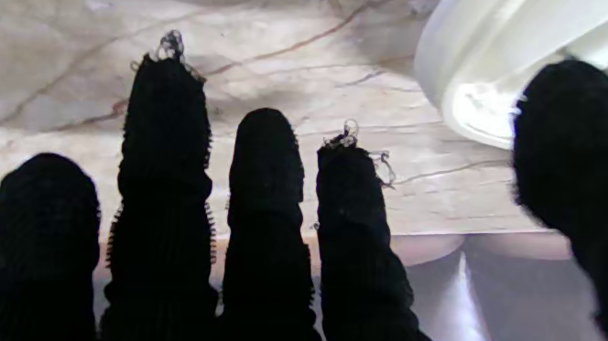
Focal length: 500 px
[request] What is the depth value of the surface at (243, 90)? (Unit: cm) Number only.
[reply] 17.0
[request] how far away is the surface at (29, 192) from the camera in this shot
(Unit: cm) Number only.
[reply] 7.9
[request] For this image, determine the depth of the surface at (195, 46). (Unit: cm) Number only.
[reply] 14.3
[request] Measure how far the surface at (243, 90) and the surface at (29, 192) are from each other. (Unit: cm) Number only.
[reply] 10.0
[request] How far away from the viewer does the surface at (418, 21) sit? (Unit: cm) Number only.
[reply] 14.7
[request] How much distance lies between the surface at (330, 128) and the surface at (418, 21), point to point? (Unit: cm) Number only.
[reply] 6.8
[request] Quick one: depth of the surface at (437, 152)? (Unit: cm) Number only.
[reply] 24.5
